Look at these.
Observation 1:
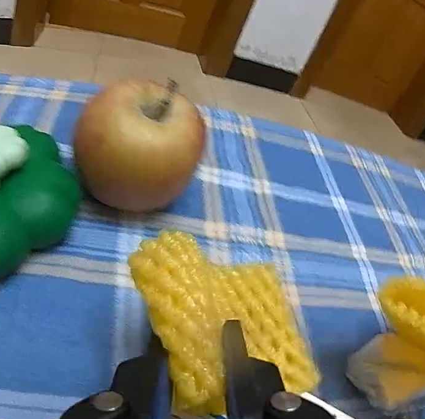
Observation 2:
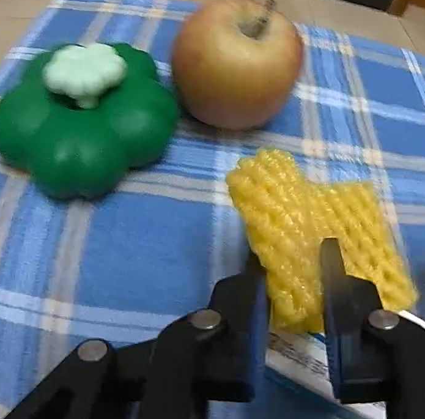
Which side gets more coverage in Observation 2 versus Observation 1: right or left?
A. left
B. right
A
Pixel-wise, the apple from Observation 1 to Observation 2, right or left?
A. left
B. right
B
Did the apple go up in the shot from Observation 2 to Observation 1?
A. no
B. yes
A
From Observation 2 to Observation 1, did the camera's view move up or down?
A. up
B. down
A
